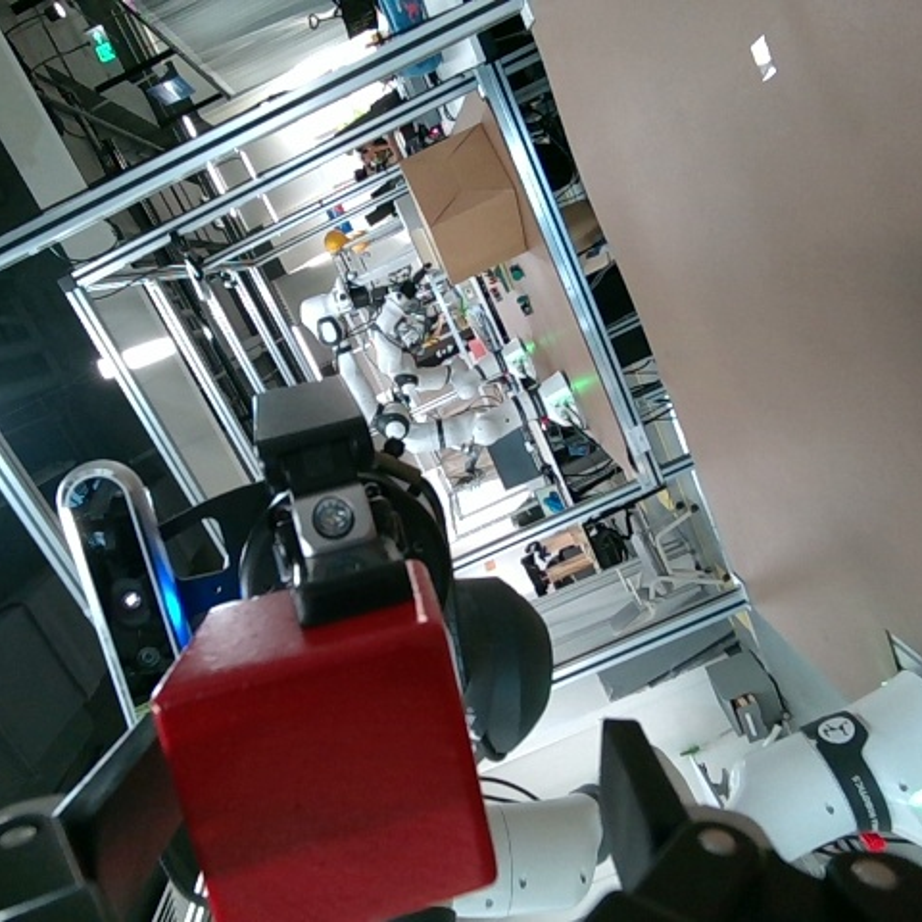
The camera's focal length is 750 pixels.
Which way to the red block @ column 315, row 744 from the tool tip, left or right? The red block @ column 315, row 744 is positioned to the gripper's left.
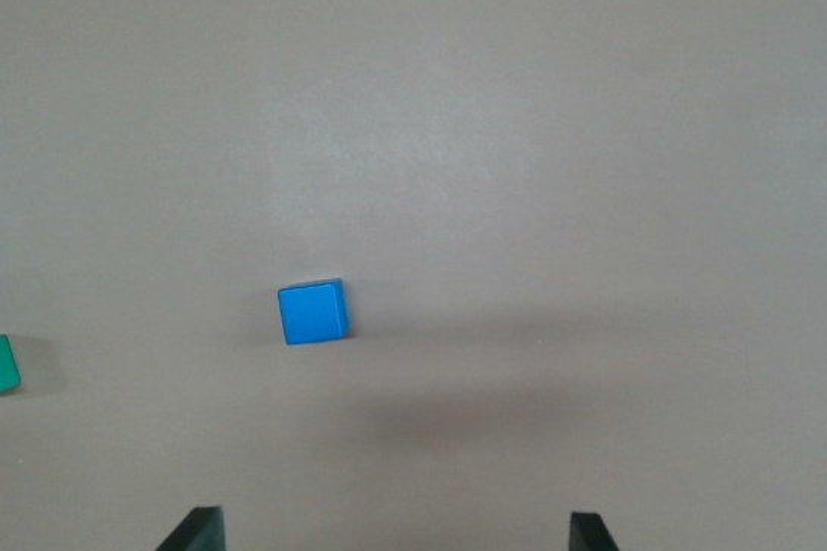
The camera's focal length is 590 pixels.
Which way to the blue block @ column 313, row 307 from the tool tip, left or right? The blue block @ column 313, row 307 is positioned to the gripper's left.
